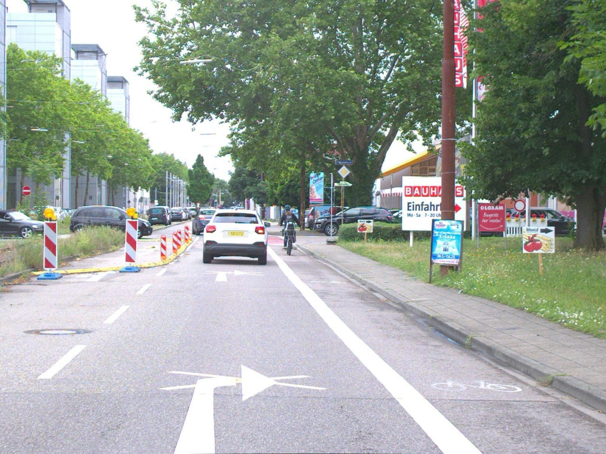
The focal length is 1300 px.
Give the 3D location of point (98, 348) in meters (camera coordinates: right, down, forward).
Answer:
(-2.31, 1.37, 14.61)

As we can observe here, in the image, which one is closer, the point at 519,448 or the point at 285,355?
the point at 519,448

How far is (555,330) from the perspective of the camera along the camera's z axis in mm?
16532

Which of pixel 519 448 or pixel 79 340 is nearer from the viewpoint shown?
pixel 519 448

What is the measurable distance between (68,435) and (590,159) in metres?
34.8

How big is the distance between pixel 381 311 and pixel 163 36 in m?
56.9

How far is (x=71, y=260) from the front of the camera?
3400cm

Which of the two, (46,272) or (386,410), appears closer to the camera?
(386,410)

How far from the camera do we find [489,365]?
14084 millimetres

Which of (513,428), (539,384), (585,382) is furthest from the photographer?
(539,384)

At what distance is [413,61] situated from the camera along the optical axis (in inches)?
3144

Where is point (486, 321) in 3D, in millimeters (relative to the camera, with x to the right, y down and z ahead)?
(2589, 1326, 18352)

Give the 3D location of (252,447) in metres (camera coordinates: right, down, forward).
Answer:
(-0.33, 1.45, 8.58)

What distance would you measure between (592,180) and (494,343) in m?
26.2

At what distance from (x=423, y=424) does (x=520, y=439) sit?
0.79 meters

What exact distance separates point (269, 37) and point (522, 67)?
3500 centimetres

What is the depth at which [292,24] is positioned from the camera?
74037mm

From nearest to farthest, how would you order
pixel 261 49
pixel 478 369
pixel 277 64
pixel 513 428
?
1. pixel 513 428
2. pixel 478 369
3. pixel 277 64
4. pixel 261 49

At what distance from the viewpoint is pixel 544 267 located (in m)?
26.3

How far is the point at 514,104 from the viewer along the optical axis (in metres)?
40.9

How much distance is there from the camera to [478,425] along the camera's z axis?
970cm

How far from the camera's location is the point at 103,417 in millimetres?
9829

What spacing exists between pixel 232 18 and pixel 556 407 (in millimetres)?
63413
